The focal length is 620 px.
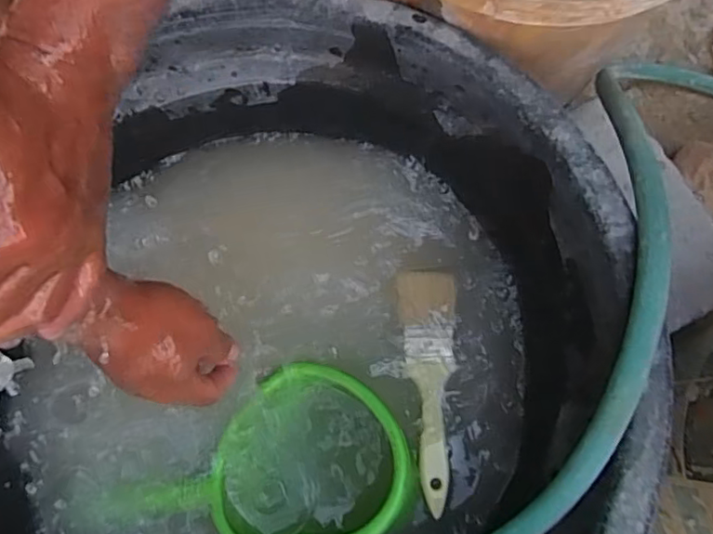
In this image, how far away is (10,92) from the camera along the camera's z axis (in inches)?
9.79

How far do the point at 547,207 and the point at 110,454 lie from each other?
385mm

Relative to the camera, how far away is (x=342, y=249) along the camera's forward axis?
1.752 ft

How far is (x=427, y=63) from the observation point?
1.474 ft

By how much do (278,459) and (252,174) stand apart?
0.25m

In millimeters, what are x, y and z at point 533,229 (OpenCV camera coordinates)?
(136, -29, 479)

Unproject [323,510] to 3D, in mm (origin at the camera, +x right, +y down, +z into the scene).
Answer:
(-26, 194, 491)

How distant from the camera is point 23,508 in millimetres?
458

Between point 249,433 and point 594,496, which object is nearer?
point 594,496

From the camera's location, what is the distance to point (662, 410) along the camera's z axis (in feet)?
1.22

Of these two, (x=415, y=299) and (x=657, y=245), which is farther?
(x=415, y=299)

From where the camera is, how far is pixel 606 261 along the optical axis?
0.40m

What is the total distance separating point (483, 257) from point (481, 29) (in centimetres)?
18.5

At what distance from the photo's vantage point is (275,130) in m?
0.57

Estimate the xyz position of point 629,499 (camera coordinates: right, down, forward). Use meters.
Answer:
(0.157, 0.134, 0.359)

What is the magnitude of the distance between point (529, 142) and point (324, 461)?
28.9 centimetres

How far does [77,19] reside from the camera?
25.8 cm

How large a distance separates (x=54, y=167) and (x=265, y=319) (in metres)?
0.28

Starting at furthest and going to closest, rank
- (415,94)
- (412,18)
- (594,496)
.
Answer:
1. (415,94)
2. (412,18)
3. (594,496)

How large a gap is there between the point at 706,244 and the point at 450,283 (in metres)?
0.25

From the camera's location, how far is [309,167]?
55.8 cm

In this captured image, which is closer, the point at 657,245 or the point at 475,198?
the point at 657,245

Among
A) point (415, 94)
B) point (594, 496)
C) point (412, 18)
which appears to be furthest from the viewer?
point (415, 94)
